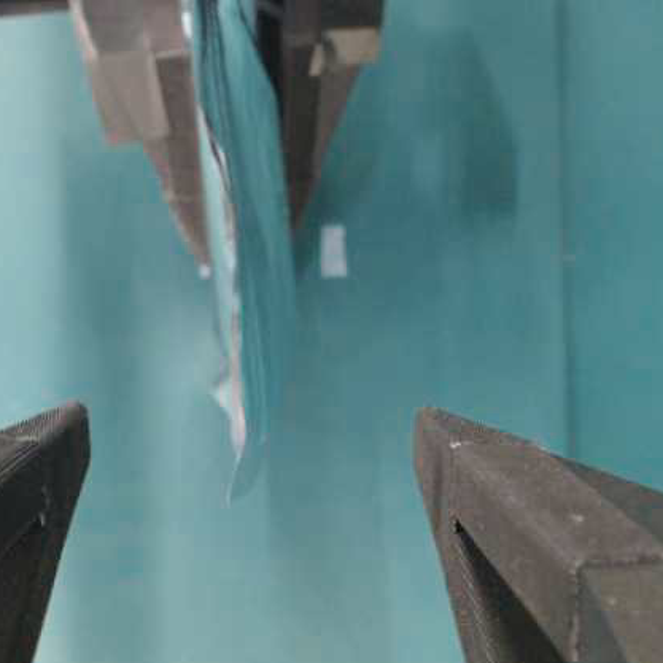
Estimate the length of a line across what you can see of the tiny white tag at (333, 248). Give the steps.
True span ≈ 1.9 cm
Edges: (333, 224), (333, 277)
Span in the image = 277 - 224 = 53 px
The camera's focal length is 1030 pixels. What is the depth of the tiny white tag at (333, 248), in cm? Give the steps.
Distance from the camera = focal length · true span / span in the image = 1030 · 1.9 / 53 = 36.9 cm
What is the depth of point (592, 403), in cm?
38.1
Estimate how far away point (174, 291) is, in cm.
36.5
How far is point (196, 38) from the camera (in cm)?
20.9
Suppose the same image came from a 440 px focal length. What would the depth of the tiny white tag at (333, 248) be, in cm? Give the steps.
Distance from the camera = focal length · true span / span in the image = 440 · 1.9 / 53 = 15.8 cm
